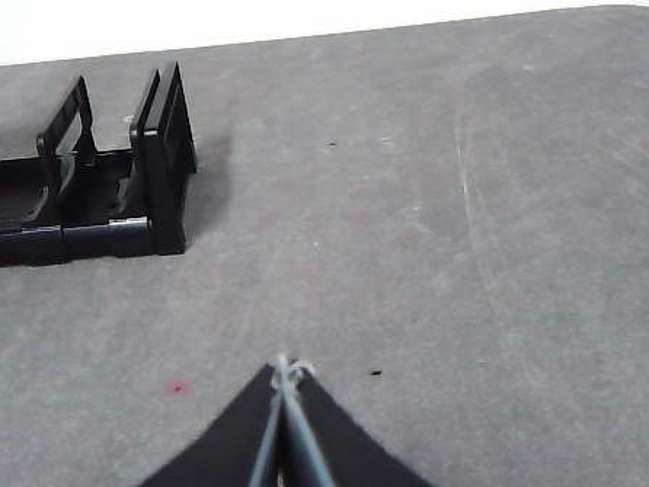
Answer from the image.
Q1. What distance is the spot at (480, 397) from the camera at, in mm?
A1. Estimated at 279mm.

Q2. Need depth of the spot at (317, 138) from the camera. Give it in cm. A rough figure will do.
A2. Depth: 51cm.

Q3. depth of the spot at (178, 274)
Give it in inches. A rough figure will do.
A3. 14in.

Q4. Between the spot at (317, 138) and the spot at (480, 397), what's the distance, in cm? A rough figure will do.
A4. Around 28cm.

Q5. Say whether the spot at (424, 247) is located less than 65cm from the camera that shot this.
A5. Yes

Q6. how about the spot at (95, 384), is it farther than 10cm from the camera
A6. Yes

